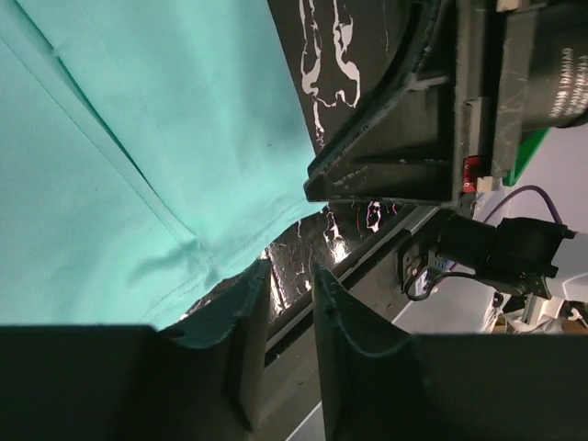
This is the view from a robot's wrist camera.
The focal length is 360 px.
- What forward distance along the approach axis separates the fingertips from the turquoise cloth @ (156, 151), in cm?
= 7.3
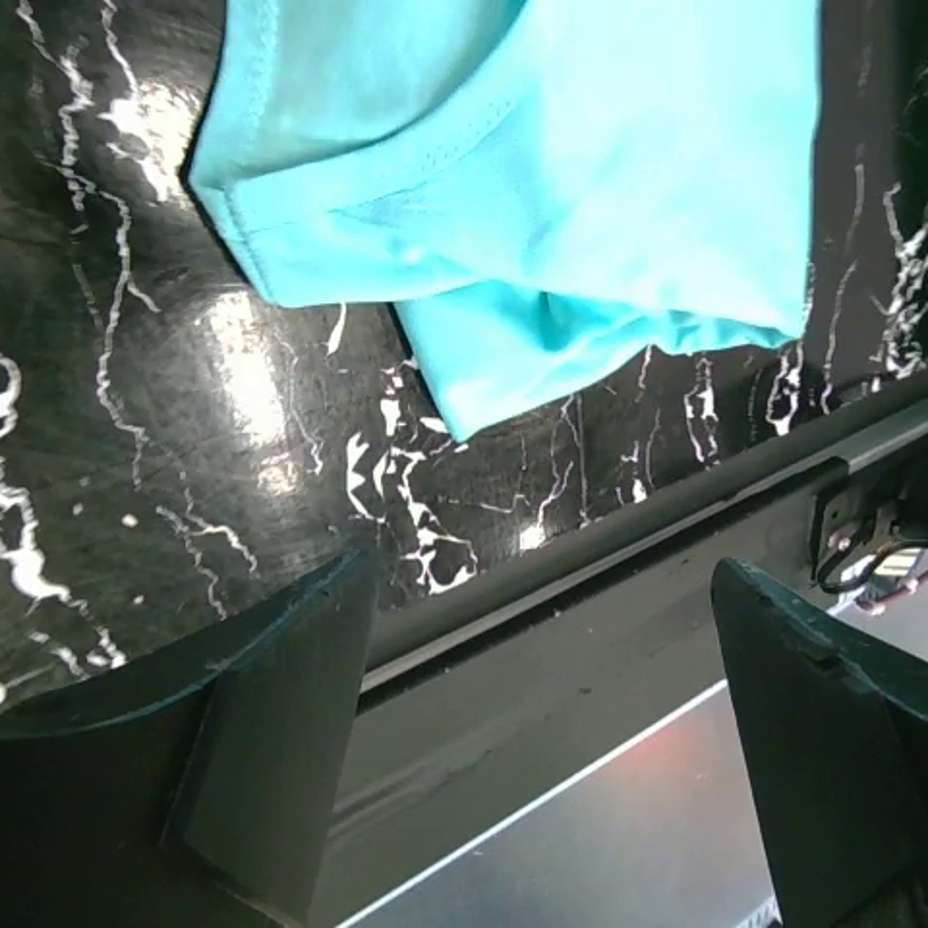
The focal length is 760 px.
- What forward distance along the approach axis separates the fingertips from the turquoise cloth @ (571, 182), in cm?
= 13.3
